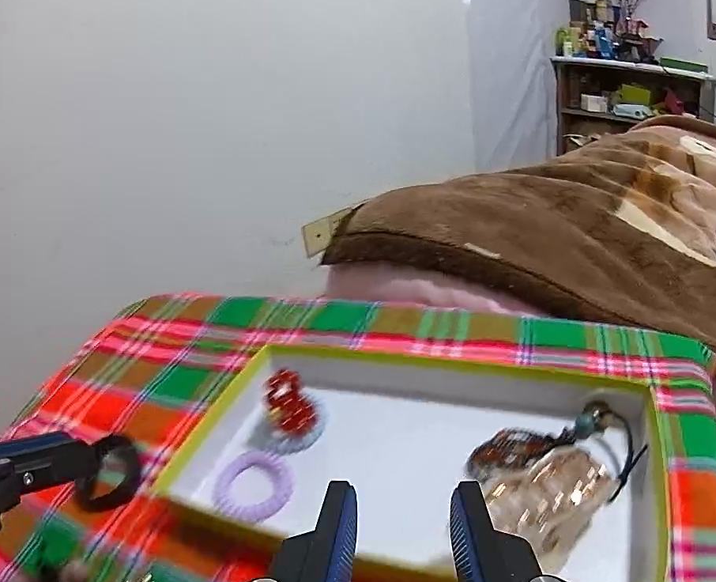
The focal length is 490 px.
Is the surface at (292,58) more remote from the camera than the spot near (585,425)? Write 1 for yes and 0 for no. 1
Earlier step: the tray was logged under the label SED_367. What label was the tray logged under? The tray was logged under the label SED_367.
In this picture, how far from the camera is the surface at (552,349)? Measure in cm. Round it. 36
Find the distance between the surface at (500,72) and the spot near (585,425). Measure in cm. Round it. 180
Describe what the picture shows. A gripper is over a shallow white box with a yellow-green rim holding hair ties and other small accessories, on a table with a plaid cloth, with a bed and a shelf behind.
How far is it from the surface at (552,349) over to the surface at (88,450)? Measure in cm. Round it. 32
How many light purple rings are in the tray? There is one light purple ring in the tray.
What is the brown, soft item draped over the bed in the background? Blanket
